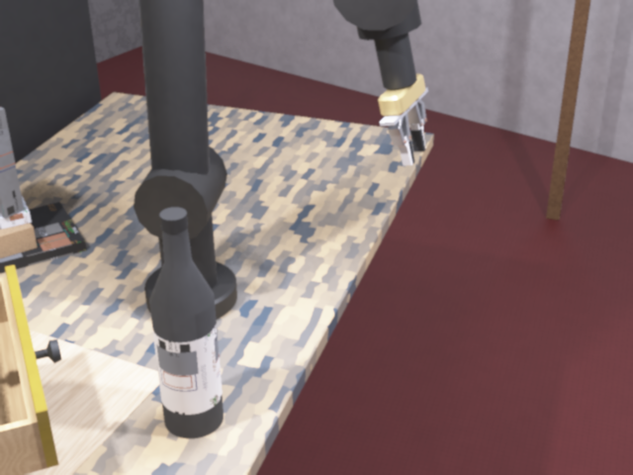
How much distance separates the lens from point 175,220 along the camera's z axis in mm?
1029

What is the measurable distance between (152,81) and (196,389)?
0.40 m

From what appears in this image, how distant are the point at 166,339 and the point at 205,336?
0.04 m

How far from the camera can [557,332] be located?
111.87 inches

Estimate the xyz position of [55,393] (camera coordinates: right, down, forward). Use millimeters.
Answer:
(-346, 207, 1239)

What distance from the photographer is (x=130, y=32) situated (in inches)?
196.99

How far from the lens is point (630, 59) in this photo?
3.65m

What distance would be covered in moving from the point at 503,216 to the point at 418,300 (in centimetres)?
65.1

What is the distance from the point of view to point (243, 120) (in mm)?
2001

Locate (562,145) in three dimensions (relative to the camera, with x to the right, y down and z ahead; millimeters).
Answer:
(863, -321, 3277)

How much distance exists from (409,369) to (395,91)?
162.8 cm

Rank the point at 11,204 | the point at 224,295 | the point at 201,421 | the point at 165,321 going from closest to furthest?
1. the point at 165,321
2. the point at 201,421
3. the point at 224,295
4. the point at 11,204

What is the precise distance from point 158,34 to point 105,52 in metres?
3.91

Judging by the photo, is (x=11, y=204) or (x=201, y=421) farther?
(x=11, y=204)

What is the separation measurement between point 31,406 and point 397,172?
988 mm

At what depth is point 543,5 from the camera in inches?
148.26

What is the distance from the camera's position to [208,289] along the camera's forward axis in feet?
3.58

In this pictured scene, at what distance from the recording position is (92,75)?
6.970ft

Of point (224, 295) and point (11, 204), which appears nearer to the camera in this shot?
point (224, 295)

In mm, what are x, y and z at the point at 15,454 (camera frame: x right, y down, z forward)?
(-303, 219, 940)

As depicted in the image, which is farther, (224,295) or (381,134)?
(381,134)

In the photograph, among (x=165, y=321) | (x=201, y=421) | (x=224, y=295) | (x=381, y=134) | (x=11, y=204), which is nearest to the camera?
(x=165, y=321)

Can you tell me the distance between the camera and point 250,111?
2041 millimetres
